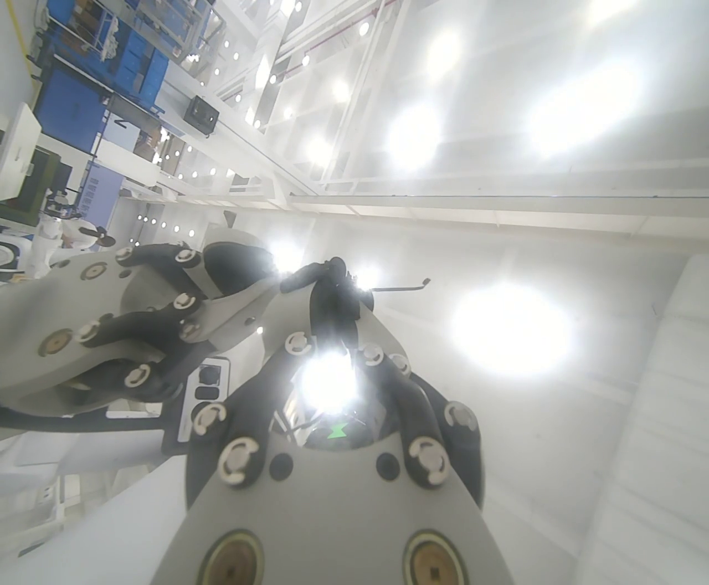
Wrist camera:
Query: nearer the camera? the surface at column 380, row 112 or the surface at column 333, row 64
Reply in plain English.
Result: Weighing the surface at column 380, row 112 against the surface at column 333, row 64 for camera distance, the nearer is the surface at column 380, row 112.
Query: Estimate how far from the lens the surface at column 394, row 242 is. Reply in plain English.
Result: From the viewpoint of this photo, the surface at column 394, row 242 is 10.4 ft away.
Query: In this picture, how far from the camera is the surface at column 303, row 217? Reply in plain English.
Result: The surface at column 303, row 217 has a depth from the camera of 14.1 ft.
